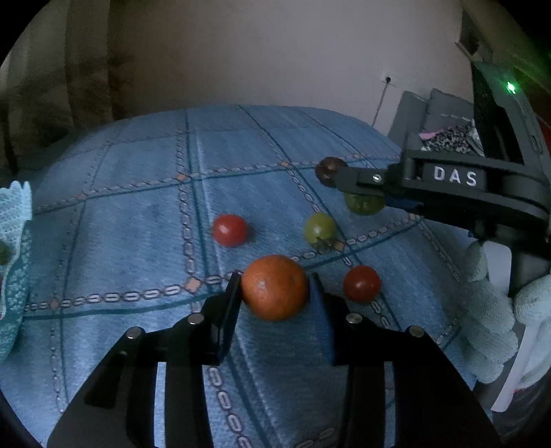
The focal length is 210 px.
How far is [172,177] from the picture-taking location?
0.21 m

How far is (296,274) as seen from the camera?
11.1 cm

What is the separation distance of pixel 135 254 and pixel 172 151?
164mm

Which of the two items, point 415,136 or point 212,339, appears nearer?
point 212,339

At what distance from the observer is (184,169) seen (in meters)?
0.22

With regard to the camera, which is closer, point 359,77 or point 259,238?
point 259,238

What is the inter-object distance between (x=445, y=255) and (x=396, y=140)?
1.54m

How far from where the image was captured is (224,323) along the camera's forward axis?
7.7 cm

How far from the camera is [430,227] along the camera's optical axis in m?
0.22

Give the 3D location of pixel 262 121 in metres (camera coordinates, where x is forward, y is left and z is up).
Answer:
(0.361, 0.020, 0.194)

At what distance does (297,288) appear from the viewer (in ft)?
0.35

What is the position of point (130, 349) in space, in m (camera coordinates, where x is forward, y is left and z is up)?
(0.054, 0.051, -0.044)

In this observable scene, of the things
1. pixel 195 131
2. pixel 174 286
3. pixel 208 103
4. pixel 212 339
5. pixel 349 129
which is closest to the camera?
pixel 212 339

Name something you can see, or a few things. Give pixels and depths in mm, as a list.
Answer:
- orange fruit [273,287]: 102 mm

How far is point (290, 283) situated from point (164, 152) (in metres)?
0.24

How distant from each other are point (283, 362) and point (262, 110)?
458 millimetres

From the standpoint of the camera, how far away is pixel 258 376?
0.10 m

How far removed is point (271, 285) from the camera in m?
0.10
